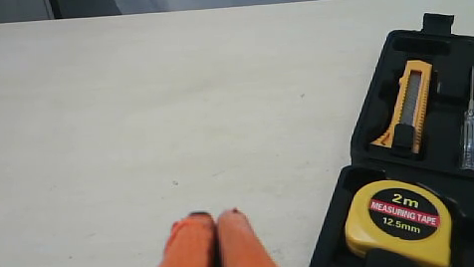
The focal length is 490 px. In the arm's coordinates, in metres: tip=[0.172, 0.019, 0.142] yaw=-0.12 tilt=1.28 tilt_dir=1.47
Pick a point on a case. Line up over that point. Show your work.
Case: pixel (338, 232)
Spot straight below the gripper: below the image
Error right in the image ≈ 0.076 m
Error up in the image ≈ 0.134 m
Image right, in the arm's axes = (cos(yaw), sin(yaw)) = (cos(-0.12), sin(-0.12)) = (0.993, -0.120)
Image up, in the arm's axes = (-sin(yaw), cos(yaw)) = (0.120, 0.993)
Move = error right · image right + error up · image up = 0.076 · (0.993, -0.120) + 0.134 · (0.120, 0.993) = (0.092, 0.124) m
New position = tip + move = (0.172, 0.019) + (0.092, 0.124) = (0.264, 0.143) m
Distance to move = √(0.092² + 0.124²) = 0.154 m
Lined up to begin with (within 0.02 m)? 0.154 ≥ 0.02, so no
